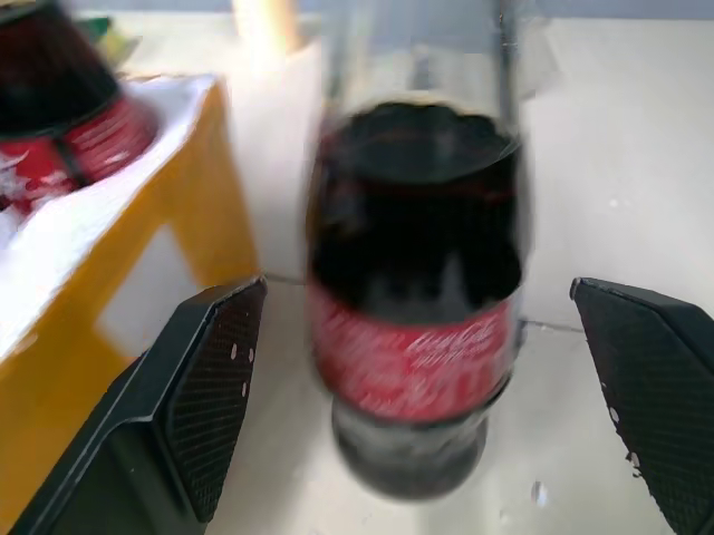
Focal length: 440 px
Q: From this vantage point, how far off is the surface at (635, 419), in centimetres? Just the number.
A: 7.8
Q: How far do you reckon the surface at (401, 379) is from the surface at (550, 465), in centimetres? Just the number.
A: 10.1
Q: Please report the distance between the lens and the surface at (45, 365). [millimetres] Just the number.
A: 89
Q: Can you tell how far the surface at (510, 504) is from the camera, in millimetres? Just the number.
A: 152
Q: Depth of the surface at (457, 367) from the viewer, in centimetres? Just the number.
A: 9.4
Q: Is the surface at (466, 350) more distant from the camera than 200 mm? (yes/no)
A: no
